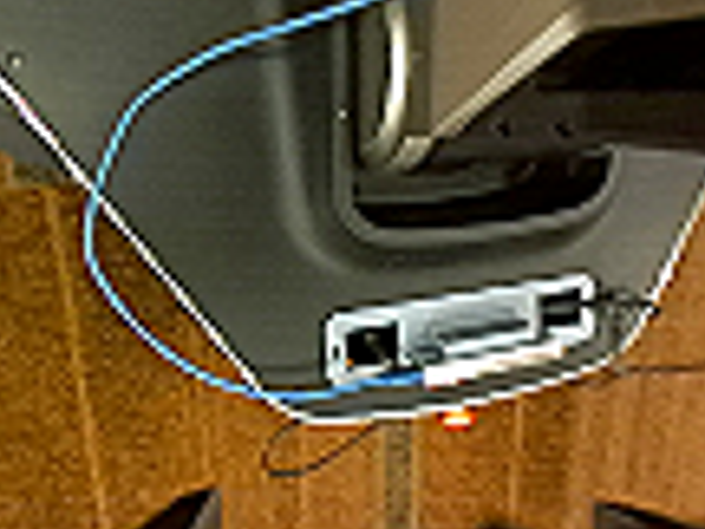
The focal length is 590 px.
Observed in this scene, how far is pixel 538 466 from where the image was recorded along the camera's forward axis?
3.268 feet

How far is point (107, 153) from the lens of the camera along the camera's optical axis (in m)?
0.327

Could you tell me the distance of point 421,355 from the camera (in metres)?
0.416

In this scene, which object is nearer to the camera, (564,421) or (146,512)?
(146,512)

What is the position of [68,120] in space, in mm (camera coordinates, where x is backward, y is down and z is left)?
(-323, -82, 162)

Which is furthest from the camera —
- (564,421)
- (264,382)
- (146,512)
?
(564,421)

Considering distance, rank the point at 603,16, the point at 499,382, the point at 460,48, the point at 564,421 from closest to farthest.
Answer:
the point at 603,16 < the point at 460,48 < the point at 499,382 < the point at 564,421

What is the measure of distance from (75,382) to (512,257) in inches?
20.76

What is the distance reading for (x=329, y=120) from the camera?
34.6 cm

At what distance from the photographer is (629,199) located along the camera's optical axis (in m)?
0.482

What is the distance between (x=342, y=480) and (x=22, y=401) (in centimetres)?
45.0

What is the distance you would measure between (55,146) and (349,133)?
169mm

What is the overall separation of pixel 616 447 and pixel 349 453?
1.608ft

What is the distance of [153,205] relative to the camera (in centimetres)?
34.5

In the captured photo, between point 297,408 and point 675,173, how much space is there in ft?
1.155

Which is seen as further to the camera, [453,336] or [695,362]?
[695,362]

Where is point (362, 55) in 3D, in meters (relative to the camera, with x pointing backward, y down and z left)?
(-0.324, -0.114, -0.005)

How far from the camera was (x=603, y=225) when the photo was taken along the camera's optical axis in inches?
18.78

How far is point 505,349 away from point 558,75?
21.5cm

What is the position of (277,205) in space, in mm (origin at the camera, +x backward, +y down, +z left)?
(-371, -37, 48)

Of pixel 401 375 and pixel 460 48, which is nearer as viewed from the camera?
pixel 460 48

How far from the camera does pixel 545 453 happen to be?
0.995 metres

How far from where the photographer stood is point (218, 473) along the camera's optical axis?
78.6 cm
